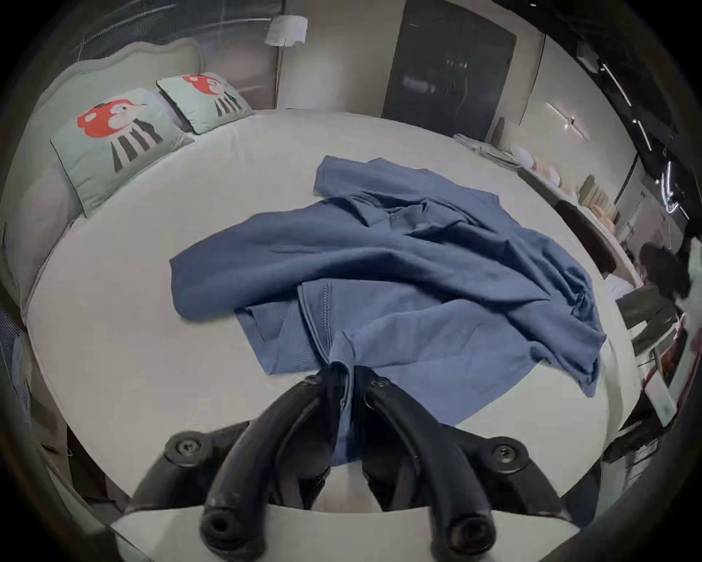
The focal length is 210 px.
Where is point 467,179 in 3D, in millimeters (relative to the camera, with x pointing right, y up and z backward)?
(287, 250, -425)

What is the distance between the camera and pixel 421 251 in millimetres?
193

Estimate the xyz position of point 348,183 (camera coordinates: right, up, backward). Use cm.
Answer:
(-0.5, 14.2, -28.5)

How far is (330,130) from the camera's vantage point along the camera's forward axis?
532 millimetres

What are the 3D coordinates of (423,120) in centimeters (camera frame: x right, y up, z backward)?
(91.3, 202.7, -201.8)

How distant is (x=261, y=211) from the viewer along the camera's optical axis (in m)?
0.229

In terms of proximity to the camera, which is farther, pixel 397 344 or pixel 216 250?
pixel 216 250

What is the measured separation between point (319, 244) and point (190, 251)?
13.5cm

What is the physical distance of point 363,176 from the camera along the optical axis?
29.2 centimetres

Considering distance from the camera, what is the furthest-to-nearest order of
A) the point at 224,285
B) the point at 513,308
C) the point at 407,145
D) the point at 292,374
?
the point at 407,145 > the point at 513,308 > the point at 224,285 > the point at 292,374

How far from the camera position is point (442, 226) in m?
0.224

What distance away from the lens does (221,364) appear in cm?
12.3

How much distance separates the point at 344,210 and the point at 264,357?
18.1 cm

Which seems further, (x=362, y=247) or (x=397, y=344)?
(x=362, y=247)

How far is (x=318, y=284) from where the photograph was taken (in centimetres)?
16.2

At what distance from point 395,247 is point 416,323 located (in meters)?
0.076

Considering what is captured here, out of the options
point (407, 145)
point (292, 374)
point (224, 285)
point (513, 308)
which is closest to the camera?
point (292, 374)

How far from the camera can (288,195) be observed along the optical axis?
10.06 inches

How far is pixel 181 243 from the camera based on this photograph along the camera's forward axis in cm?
18.3

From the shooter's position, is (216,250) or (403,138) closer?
(216,250)

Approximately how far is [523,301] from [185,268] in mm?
351

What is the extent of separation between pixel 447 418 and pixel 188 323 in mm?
216

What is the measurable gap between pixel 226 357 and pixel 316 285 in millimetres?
88
